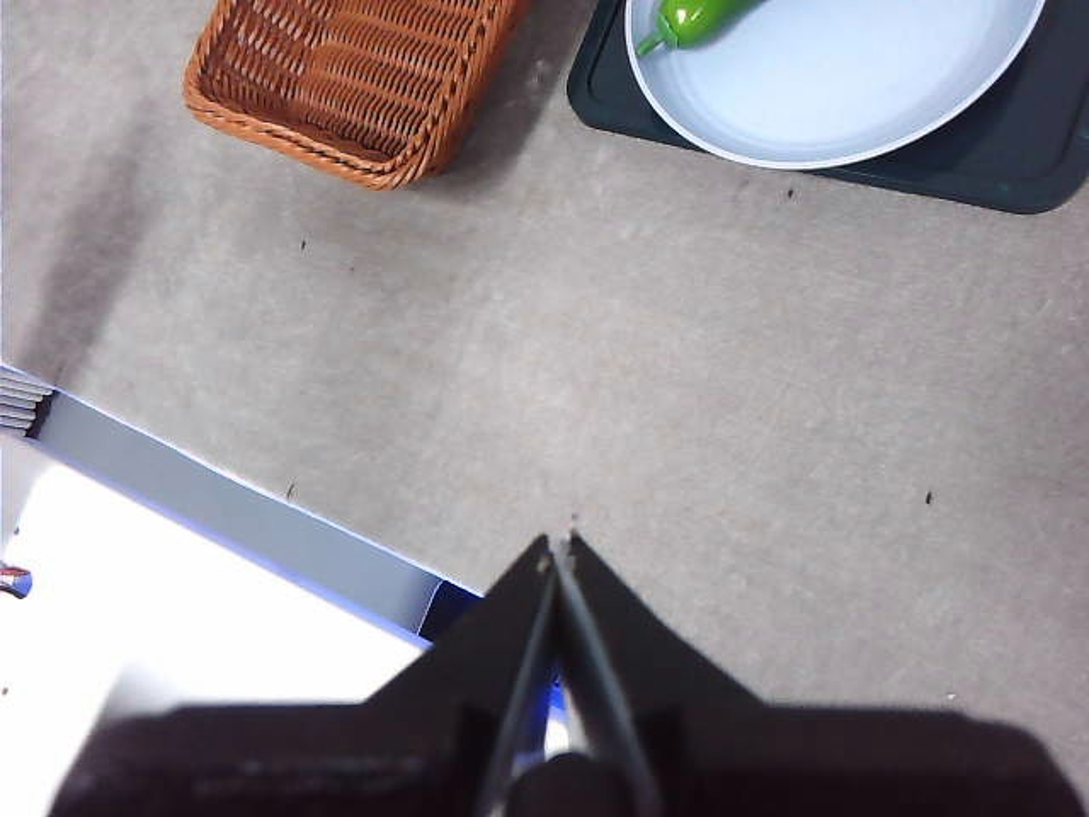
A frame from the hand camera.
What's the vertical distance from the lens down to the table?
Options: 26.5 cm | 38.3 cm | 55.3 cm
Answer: 38.3 cm
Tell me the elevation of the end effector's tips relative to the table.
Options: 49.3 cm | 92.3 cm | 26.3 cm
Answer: 26.3 cm
